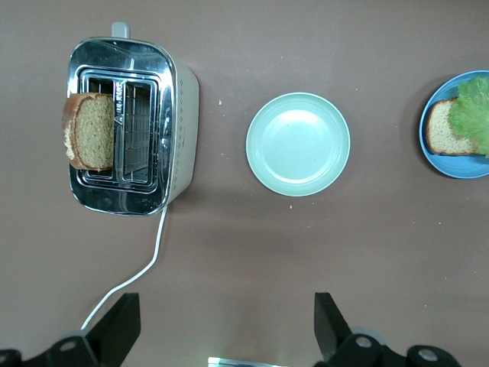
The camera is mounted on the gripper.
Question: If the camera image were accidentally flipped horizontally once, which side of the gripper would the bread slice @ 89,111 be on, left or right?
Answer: right

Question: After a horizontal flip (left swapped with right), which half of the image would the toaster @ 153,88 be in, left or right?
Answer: right

